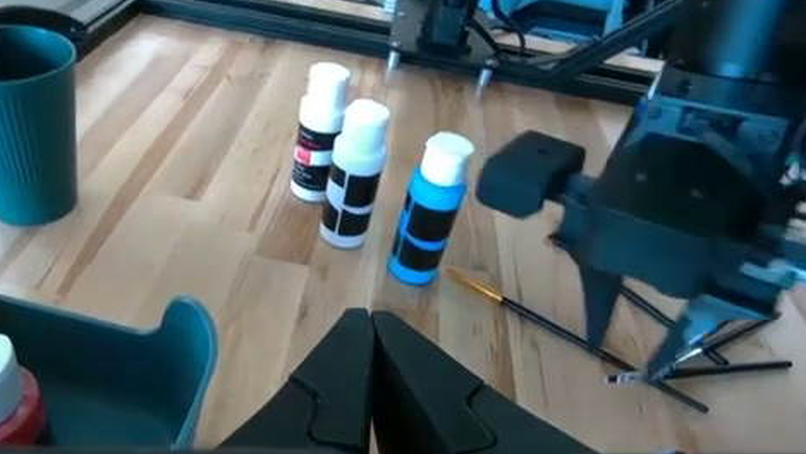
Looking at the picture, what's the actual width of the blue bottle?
1.3in or so.

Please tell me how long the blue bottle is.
Looks like 4.0in.

